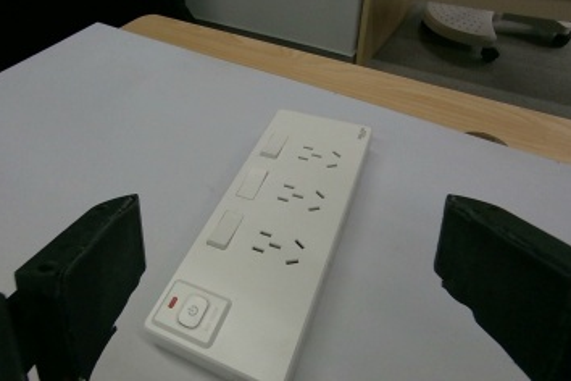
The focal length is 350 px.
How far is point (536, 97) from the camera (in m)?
1.313
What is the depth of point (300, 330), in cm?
19.0
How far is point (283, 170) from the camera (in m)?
0.269
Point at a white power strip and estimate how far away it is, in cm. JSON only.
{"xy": [231, 314], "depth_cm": 19.8}
